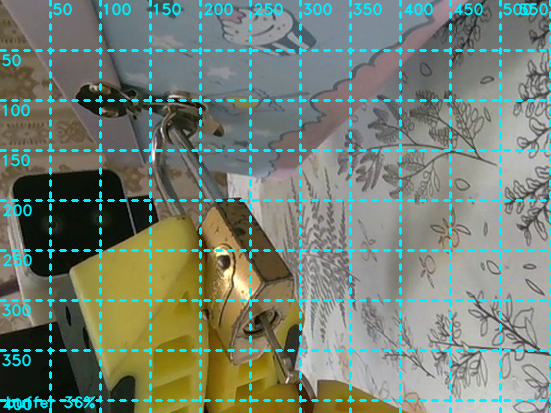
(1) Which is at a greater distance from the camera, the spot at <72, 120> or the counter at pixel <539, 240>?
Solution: The spot at <72, 120> is deeper.
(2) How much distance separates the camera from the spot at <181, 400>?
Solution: 12.1 cm or so.
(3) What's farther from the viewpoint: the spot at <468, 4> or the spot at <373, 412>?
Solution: The spot at <468, 4> sits farther back.
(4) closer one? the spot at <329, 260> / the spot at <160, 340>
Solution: That would be the spot at <160, 340>.
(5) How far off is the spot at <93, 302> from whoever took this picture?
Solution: That's 11.6 cm.
